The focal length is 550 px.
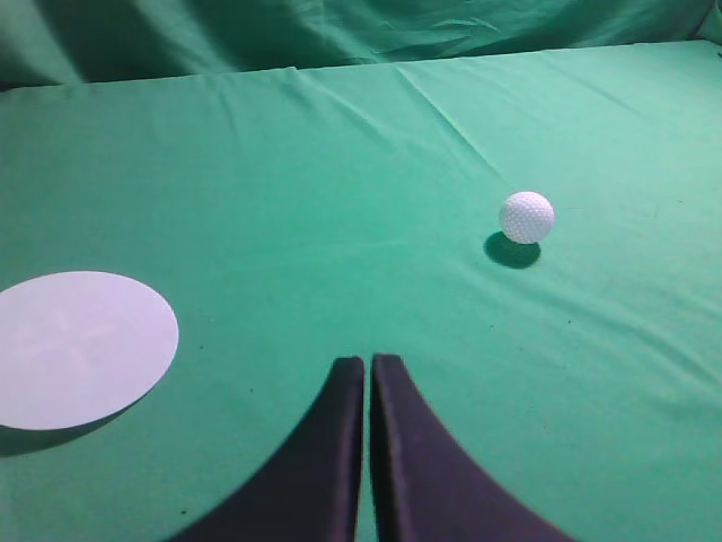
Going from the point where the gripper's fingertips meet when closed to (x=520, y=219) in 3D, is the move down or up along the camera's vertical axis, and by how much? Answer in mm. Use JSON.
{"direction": "up", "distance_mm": 56}

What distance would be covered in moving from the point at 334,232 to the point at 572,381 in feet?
0.66

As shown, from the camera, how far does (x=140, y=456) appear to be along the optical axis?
0.28 metres

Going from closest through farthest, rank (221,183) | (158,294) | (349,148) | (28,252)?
(158,294) → (28,252) → (221,183) → (349,148)

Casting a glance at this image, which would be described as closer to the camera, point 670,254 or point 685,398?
point 685,398

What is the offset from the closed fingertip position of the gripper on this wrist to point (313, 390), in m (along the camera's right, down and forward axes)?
(-0.030, 0.046, 0.195)

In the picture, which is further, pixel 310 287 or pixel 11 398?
pixel 310 287

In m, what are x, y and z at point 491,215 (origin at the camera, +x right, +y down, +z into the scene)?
(0.107, -0.031, 0.459)

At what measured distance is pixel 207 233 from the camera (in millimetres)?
421

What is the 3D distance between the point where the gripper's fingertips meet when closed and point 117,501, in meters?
0.20

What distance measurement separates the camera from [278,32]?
682 millimetres

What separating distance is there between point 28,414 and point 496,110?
51.9 cm

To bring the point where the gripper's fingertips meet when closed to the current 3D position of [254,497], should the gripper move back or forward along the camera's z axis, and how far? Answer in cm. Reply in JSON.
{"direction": "back", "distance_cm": 5.2}

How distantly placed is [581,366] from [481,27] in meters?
0.56

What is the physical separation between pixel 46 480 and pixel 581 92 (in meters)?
0.64

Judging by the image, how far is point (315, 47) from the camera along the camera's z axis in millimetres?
707

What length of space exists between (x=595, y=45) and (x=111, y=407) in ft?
2.65

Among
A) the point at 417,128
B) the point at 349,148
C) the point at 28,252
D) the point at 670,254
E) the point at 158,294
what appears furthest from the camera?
the point at 417,128

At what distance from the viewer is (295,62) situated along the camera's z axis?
709mm

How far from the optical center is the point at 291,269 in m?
0.39

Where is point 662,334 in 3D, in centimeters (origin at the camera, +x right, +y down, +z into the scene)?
(19.4, 5.3, 36.1)

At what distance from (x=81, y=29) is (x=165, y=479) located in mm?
531

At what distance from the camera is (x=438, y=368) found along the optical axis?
33.1 cm

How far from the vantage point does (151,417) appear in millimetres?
296

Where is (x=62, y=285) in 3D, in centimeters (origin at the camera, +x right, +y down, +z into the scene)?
(-19.0, 2.1, 35.5)

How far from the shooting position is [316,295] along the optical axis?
1.231ft

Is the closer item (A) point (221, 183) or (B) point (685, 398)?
(B) point (685, 398)
